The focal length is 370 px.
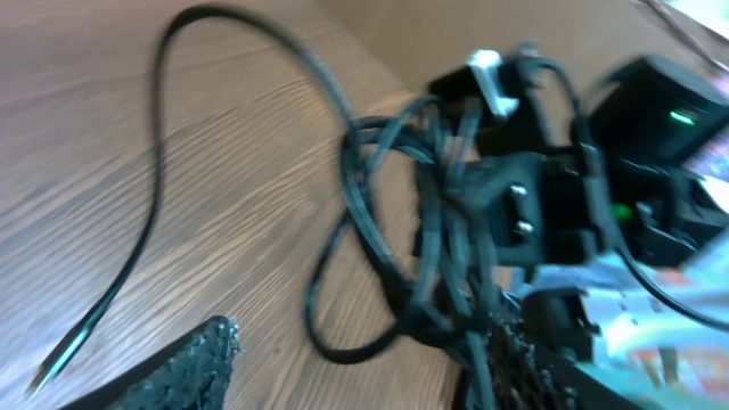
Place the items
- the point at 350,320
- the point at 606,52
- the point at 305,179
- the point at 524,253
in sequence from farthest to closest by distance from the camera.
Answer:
the point at 606,52, the point at 305,179, the point at 350,320, the point at 524,253

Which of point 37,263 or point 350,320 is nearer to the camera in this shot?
point 37,263

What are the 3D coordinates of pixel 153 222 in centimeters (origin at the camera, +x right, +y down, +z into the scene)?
(-21.7, 1.8, 37.7)

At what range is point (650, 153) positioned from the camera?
0.233 metres

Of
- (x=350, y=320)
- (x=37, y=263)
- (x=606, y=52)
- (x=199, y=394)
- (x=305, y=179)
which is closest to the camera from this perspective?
(x=199, y=394)

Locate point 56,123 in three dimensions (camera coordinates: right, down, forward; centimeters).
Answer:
(-31.9, -8.4, 37.8)

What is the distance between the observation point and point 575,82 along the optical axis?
0.784 m

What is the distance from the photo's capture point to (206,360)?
0.263 ft

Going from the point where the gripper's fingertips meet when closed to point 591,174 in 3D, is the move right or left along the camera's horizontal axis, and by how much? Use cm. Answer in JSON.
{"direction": "right", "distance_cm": 12.4}

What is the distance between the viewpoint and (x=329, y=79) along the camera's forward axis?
736mm

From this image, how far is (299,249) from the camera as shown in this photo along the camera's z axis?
462mm

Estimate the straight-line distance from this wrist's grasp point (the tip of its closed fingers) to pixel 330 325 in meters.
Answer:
0.350

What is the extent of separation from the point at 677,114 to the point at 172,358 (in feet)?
0.902

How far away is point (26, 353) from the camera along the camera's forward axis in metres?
0.269

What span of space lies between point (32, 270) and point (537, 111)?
1.300ft

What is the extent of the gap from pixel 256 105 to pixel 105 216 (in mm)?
285

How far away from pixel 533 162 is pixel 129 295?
0.344 meters

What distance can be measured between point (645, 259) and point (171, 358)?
1.000 feet

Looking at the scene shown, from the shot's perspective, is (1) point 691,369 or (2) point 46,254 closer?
(2) point 46,254

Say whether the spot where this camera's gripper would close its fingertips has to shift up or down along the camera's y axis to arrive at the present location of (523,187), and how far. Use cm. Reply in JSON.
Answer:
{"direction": "up", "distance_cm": 4.4}

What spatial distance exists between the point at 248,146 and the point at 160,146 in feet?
0.373

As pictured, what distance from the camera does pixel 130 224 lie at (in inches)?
14.28

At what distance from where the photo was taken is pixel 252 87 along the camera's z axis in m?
0.589

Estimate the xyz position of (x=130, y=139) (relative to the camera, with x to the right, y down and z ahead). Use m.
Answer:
(-0.266, -0.075, 0.416)

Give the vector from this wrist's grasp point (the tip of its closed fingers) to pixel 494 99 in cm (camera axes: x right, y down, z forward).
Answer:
(7.6, -9.6, 12.0)

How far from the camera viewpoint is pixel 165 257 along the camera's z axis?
364 mm

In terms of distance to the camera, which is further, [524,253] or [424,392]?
[424,392]
